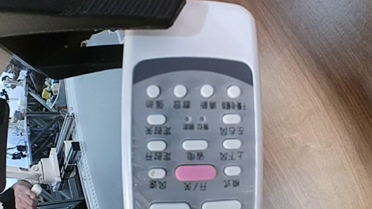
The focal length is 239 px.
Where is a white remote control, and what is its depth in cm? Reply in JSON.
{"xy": [192, 131], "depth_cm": 8.2}
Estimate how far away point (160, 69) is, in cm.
8.4
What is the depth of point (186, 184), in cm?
8.1
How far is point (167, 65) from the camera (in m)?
0.084
